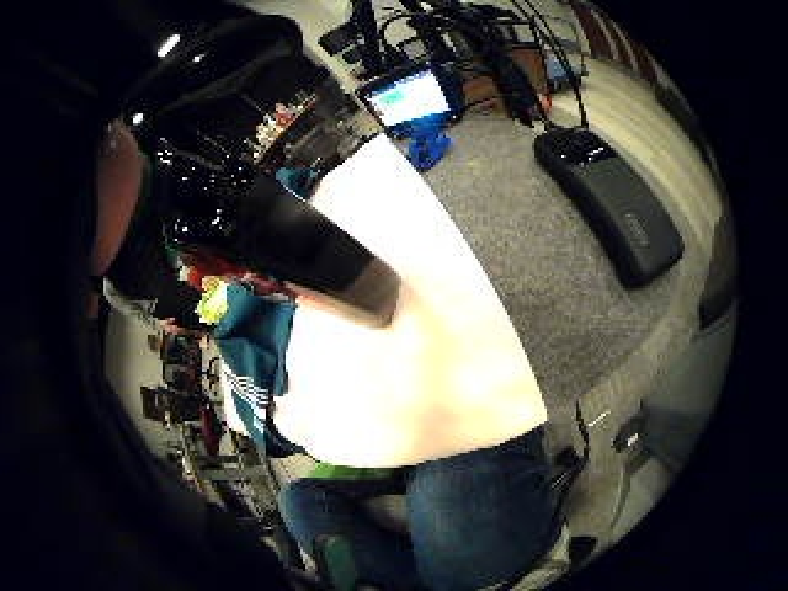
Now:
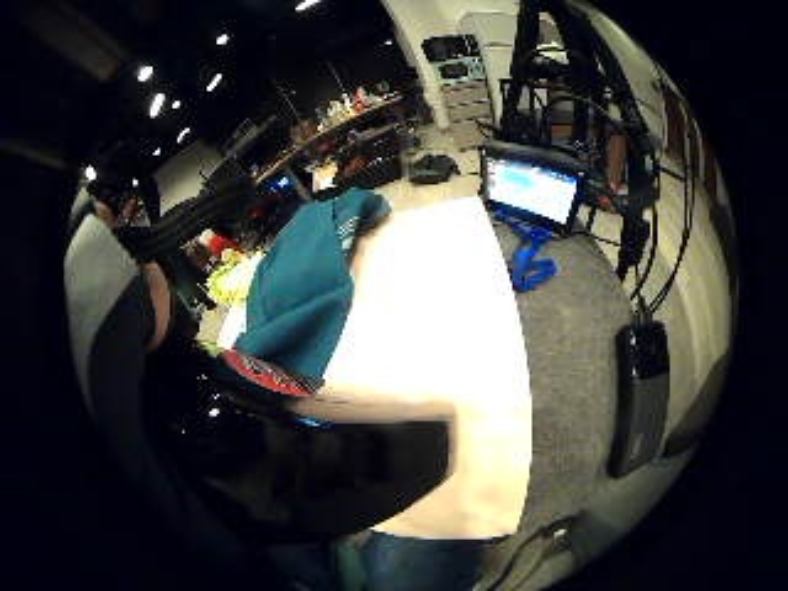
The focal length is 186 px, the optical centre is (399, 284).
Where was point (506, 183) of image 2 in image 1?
[388, 106]
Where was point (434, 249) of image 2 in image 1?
[354, 181]
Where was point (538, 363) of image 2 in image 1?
[460, 206]
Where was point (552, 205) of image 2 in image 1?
[431, 102]
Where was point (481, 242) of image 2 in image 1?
[386, 156]
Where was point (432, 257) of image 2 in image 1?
[352, 186]
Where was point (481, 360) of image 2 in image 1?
[402, 226]
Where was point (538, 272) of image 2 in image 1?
[437, 150]
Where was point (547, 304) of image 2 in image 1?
[452, 165]
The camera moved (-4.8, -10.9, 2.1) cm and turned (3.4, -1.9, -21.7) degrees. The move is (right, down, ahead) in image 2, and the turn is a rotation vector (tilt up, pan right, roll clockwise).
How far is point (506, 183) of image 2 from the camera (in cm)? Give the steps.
In image 1: (388, 106)
Lens distortion: too large to triangulate
Depth by eye ≈ 19.8 cm
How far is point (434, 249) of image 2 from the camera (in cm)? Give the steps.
In image 1: (354, 181)
Lens distortion: too large to triangulate
Depth by eye ≈ 24.6 cm
